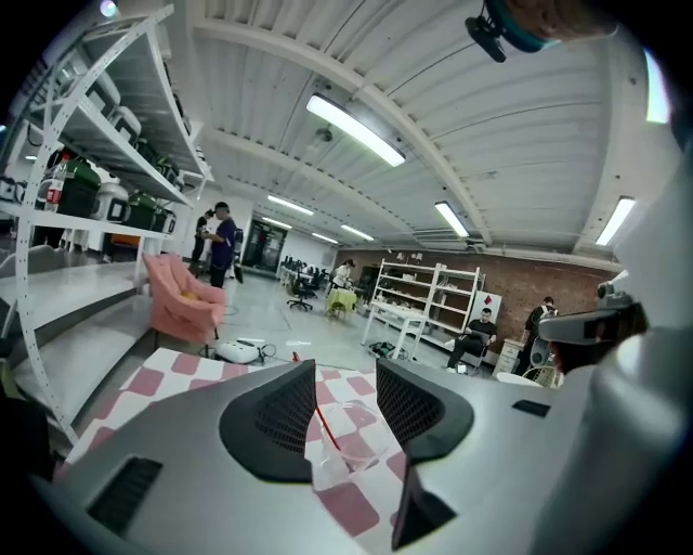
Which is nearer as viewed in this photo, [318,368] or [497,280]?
[318,368]

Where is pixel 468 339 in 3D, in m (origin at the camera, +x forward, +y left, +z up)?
(2.382, -2.126, -1.067)

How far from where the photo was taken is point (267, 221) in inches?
188.00

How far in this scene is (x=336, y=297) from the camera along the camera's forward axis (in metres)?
3.757

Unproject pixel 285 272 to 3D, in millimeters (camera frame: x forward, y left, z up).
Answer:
(5007, 1942, 197)

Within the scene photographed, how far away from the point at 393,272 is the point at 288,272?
3326 mm

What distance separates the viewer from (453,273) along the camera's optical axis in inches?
143.48

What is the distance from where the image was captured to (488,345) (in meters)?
2.137

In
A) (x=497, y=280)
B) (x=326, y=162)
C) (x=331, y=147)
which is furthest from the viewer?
(x=497, y=280)

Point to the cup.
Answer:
(353, 433)

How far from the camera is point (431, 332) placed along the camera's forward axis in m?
4.073

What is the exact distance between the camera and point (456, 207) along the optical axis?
272.1 cm

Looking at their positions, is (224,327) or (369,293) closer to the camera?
(224,327)

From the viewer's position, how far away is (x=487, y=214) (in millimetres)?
2430

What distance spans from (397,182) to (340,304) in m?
2.863

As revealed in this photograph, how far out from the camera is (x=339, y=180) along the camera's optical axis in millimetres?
3126

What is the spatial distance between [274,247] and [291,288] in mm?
1662

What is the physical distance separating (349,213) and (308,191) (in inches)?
53.27
